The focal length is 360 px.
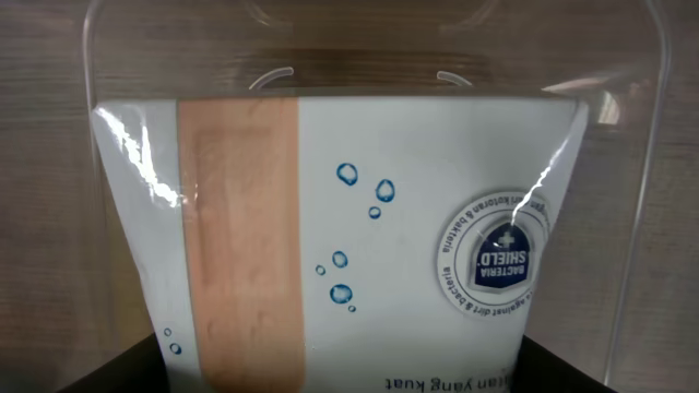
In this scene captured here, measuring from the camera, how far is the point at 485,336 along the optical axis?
62 mm

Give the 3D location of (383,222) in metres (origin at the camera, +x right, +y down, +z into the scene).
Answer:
(0.006, 0.004, 0.058)

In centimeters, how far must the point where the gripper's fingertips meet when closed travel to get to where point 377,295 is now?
3.9

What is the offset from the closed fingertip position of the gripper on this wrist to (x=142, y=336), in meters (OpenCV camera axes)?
(-0.092, 0.029, 0.064)

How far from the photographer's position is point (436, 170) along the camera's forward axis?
5.6 centimetres

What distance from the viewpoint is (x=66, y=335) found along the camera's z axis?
0.160m

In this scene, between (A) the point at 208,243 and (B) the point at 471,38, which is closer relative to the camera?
(A) the point at 208,243

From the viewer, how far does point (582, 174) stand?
139 millimetres

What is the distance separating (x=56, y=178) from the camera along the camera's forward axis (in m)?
0.147

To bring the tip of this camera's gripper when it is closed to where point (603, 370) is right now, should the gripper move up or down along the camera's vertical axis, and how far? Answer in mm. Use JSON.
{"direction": "down", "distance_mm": 42}

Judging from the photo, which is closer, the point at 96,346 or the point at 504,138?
the point at 504,138

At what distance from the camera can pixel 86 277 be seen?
0.155 metres

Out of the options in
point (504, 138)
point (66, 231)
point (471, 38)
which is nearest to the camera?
point (504, 138)

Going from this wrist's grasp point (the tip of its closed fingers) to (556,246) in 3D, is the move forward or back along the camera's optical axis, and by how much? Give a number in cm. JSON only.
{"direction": "forward", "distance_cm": 4.9}

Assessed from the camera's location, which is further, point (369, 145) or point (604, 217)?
point (604, 217)

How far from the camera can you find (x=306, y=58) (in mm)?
134

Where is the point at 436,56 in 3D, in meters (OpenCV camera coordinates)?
(0.034, -0.052, 0.132)

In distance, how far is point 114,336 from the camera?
15.9cm

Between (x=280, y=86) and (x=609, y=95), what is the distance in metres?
0.126

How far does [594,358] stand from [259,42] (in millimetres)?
192

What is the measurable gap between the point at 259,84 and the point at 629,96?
0.462ft

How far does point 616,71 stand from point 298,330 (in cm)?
14.7

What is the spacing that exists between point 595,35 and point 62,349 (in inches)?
10.23

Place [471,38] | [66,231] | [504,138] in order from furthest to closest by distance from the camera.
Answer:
[66,231] > [471,38] > [504,138]

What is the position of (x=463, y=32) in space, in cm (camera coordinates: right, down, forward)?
(4.3, -6.0, 13.1)

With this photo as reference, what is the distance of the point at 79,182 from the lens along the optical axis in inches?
5.79

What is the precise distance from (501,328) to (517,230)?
1.8 cm
